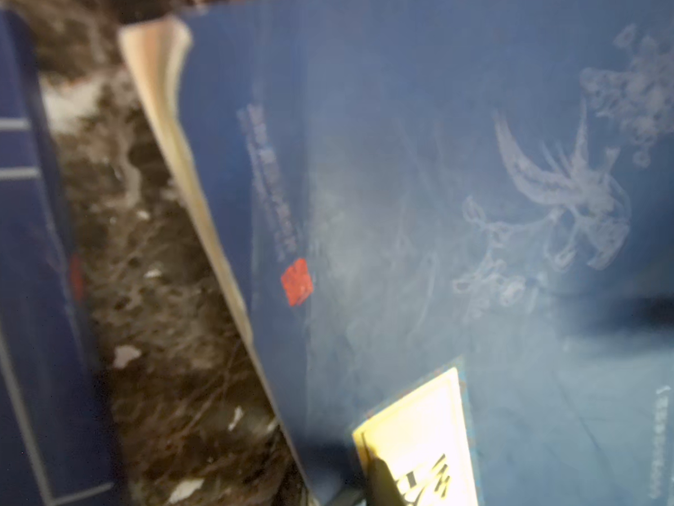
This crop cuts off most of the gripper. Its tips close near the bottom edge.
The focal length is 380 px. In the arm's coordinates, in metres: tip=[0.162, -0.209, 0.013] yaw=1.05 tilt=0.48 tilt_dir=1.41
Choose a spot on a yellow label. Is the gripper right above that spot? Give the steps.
Yellow label: pixel (448, 445)
Where the gripper would land: (331, 484)
Gap right in the image ~ 0.031 m
Gap up in the image ~ 0.004 m
Image right, in the arm's axes = (cos(yaw), sin(yaw)) = (cos(1.05), sin(1.05)) = (0.498, 0.867)
Image up, in the arm's axes = (-sin(yaw), cos(yaw)) = (-0.867, 0.498)
Move = gap right * image right + gap up * image up = 0.031 * (0.498, 0.867) + 0.004 * (-0.867, 0.498) = (0.012, 0.029) m
Goal = tip + move = (0.162, -0.209) + (0.012, 0.029) = (0.174, -0.180) m
Distance to move = sqrt(0.012**2 + 0.029**2) = 0.031 m
Lined up (within 0.02 m)? 0.031 >= 0.02, so no
